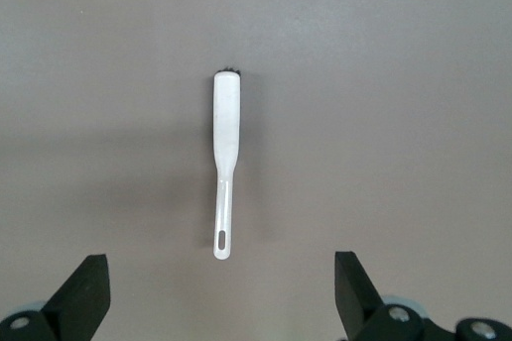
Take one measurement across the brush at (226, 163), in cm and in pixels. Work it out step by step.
Physical size ~ 29.3 cm
Edges: (226, 70), (226, 258)
Apparent size = 258 - 70 = 188 px
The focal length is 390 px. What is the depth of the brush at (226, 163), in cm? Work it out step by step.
Depth = focal length * physical size / apparent size = 390 * 29.3 / 188 = 60.8 cm
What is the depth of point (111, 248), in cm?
65.7
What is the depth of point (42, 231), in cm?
65.1
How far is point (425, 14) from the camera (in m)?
0.600
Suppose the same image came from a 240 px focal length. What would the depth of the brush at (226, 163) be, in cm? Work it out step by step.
Depth = focal length * physical size / apparent size = 240 * 29.3 / 188 = 37.4 cm
